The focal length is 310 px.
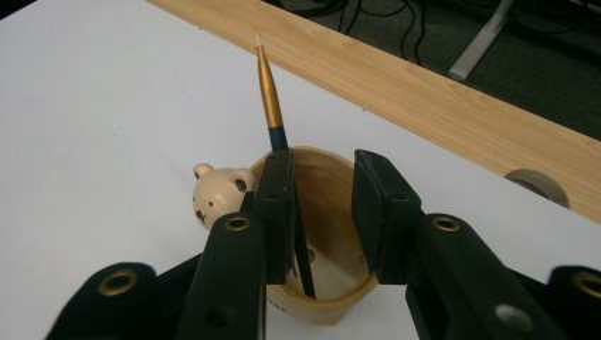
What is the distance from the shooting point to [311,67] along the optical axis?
32.3cm

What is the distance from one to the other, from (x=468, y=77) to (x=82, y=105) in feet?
4.527

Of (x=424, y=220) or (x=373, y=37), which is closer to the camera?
(x=424, y=220)

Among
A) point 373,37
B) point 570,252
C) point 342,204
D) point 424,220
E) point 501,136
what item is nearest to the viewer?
point 424,220

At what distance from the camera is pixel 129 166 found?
0.803 feet

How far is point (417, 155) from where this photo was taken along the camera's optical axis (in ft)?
0.788

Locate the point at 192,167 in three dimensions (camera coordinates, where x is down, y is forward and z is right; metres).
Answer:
(-0.002, 0.242, -0.085)

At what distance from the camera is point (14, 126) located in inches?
10.57

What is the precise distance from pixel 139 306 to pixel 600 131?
1572 millimetres

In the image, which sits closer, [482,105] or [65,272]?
[65,272]

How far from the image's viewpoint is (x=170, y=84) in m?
0.289

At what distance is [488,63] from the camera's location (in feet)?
4.313

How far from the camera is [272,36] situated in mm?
350

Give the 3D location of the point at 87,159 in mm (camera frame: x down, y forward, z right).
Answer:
(-9, 249, -173)

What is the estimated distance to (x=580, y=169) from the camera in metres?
0.253

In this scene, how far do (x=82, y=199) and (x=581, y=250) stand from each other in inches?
13.76

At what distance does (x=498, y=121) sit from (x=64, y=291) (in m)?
0.365

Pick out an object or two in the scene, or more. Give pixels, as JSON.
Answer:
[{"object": "gold-and-blue pen", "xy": [271, 106]}]
